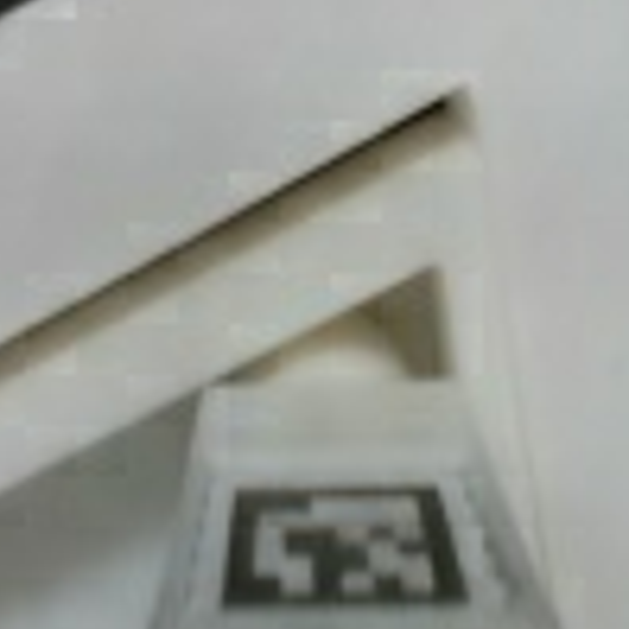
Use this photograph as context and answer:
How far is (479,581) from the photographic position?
8.5cm

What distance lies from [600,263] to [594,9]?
0.64 inches

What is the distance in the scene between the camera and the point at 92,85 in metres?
0.116

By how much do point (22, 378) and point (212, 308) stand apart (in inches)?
0.92

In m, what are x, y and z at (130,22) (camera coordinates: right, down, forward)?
(-0.021, -0.019, 0.115)

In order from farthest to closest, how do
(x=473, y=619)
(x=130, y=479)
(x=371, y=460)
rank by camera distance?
1. (x=130, y=479)
2. (x=371, y=460)
3. (x=473, y=619)

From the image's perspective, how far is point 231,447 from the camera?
0.110 m

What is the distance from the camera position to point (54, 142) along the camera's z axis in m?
0.116

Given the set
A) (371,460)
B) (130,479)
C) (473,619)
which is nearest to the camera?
(473,619)

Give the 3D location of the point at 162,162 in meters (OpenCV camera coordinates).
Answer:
(-0.018, -0.010, 0.116)

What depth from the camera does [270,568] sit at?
0.284 ft

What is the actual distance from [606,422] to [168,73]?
0.185ft

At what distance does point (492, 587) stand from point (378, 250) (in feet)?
0.127

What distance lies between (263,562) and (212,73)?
40mm

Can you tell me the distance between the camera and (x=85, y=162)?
11.6 cm

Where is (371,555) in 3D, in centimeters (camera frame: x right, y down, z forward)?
(0.5, 1.2, 8.8)

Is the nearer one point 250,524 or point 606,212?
point 250,524

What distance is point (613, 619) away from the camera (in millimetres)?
122

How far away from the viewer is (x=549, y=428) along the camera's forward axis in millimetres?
120

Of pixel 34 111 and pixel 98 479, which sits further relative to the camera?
pixel 98 479

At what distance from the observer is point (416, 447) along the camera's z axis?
109 mm

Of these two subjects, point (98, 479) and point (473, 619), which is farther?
point (98, 479)
